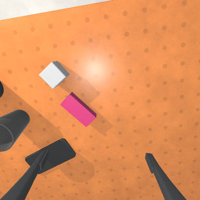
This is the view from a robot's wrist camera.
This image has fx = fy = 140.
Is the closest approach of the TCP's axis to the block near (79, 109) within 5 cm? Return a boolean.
false
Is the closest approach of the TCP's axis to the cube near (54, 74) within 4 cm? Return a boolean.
false
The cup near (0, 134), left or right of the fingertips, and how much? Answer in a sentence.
Measured left/right from the fingertips, the cup near (0, 134) sits 24.0 cm left.
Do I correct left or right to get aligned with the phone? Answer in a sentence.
To grasp the phone, the jaws have to slide left.
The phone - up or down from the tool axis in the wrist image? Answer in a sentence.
In my own camera frame, to point at the phone I have to go down.
